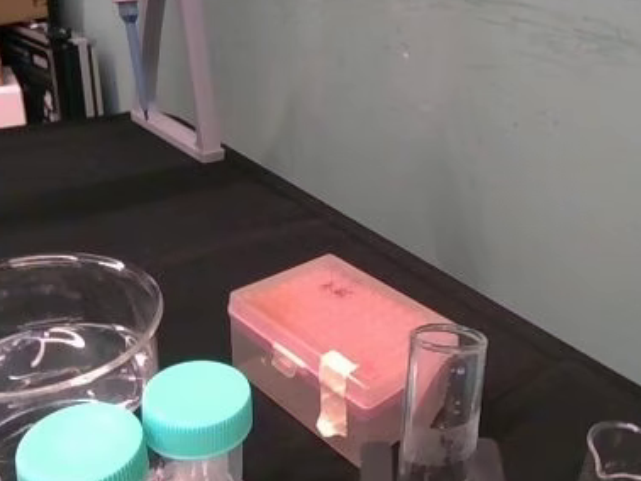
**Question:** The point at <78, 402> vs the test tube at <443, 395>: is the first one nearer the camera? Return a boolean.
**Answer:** false

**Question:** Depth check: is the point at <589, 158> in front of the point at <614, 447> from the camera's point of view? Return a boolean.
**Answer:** false

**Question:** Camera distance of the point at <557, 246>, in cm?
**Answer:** 77.7 cm

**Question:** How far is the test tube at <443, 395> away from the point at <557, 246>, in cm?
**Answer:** 68.0 cm

